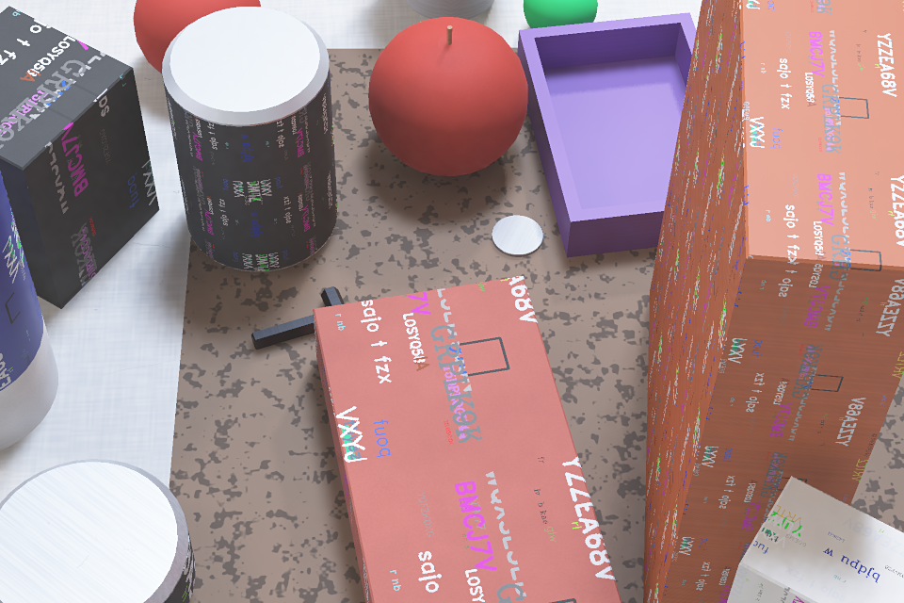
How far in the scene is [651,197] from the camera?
840 millimetres

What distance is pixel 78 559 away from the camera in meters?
0.675

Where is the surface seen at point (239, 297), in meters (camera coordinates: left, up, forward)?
(0.101, 0.002, 0.801)

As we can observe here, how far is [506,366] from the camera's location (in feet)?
2.401

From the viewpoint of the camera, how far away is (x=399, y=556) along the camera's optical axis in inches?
26.55

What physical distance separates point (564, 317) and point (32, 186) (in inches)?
9.91

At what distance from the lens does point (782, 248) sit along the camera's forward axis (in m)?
0.469

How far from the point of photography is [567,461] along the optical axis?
2.306 ft

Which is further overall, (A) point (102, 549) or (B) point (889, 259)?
(A) point (102, 549)

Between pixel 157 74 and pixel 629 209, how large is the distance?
0.877 ft

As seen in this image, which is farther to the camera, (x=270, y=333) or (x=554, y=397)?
(x=270, y=333)

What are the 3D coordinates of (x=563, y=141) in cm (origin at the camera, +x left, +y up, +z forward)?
(-5.7, 8.2, 86.1)

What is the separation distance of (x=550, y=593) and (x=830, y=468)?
15.7 centimetres

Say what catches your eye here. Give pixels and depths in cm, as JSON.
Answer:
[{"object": "coin", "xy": [517, 236], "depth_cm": 82.4}, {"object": "hex key", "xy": [296, 325], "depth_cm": 78.2}]

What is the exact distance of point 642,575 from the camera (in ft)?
2.344

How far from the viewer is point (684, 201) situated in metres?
0.666

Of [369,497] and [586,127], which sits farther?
[586,127]

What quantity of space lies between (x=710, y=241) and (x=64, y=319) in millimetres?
356
